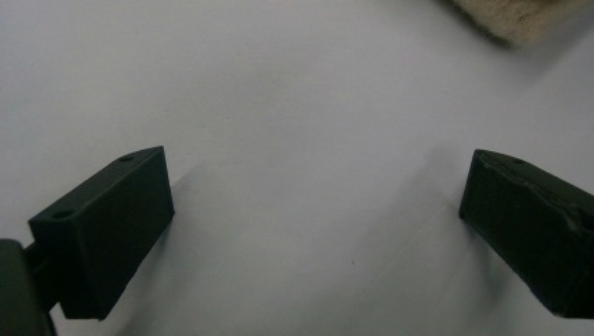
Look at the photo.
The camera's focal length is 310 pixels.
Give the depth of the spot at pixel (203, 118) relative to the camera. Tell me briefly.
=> The camera is 11.2 cm from the spot at pixel (203, 118).
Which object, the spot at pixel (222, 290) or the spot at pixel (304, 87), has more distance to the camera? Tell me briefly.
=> The farther one is the spot at pixel (304, 87).
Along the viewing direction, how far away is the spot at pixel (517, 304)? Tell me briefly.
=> Roughly 8.9 cm from the viewpoint.
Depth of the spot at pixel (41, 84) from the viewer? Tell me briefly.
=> 11.6 cm from the camera.
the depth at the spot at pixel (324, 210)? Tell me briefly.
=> Depth: 9.9 cm.
